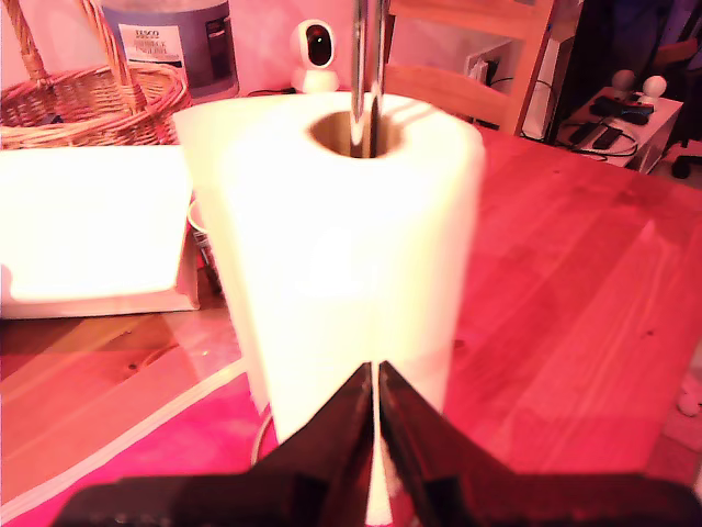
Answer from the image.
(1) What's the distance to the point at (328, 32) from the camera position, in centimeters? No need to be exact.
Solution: 80 centimeters
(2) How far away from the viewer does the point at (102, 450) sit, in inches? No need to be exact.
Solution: 13 inches
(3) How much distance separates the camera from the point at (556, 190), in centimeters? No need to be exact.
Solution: 61 centimeters
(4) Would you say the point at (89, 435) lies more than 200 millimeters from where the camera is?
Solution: yes
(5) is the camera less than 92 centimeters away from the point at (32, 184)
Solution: yes
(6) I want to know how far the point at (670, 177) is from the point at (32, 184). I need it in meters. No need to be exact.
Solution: 2.54 meters
